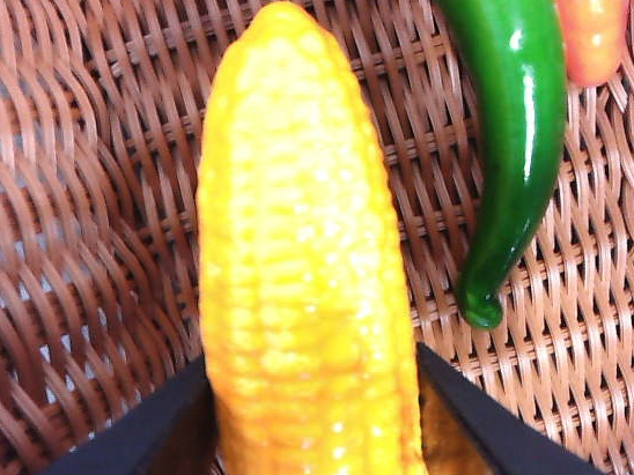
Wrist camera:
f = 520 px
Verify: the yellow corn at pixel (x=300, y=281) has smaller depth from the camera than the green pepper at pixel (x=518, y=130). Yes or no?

Yes.

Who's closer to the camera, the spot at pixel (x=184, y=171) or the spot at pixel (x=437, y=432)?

spot at pixel (x=437, y=432)

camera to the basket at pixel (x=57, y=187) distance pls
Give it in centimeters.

13.0

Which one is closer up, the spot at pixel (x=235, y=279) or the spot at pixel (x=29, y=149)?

spot at pixel (x=235, y=279)

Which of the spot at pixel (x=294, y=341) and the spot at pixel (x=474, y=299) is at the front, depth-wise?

spot at pixel (x=294, y=341)

